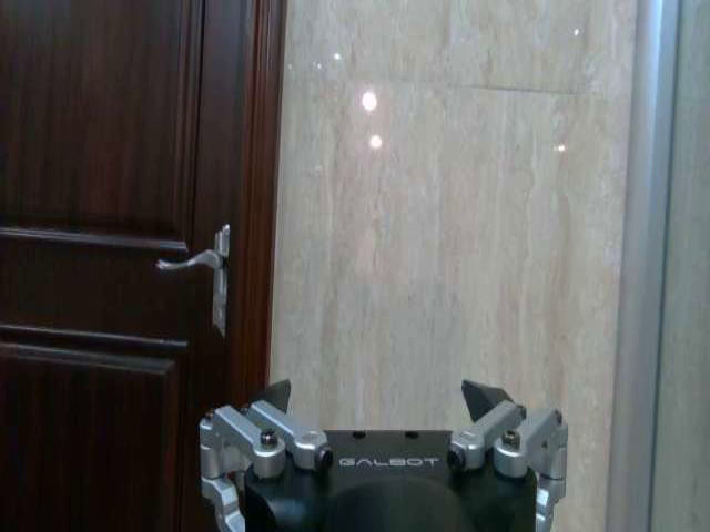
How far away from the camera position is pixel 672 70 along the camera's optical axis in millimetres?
480

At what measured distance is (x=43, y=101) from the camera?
2.248 ft

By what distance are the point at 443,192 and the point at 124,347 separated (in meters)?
0.62

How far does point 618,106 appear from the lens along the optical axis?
519mm

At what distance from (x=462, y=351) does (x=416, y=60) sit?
0.34 m

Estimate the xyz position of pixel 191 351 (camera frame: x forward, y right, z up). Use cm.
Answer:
(66.5, -31.1, -11.3)

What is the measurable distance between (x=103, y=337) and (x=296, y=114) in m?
0.49

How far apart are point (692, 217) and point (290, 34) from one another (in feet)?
1.94

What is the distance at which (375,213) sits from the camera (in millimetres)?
542

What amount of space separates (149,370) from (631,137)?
0.85 m

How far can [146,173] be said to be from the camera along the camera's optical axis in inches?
26.39

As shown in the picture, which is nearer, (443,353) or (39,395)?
(443,353)

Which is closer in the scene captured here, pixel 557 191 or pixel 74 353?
pixel 557 191

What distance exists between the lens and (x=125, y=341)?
674mm

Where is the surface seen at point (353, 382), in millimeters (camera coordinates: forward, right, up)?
(546, -8, -127)

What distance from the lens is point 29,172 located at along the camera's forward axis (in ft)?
2.25

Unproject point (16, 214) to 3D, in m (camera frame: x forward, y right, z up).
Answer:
(0.690, -0.663, 0.082)

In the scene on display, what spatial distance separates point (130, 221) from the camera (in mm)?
673

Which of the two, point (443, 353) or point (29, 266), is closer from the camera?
point (443, 353)

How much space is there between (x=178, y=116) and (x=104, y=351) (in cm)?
36.2

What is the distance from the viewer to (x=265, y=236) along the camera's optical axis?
1.738ft
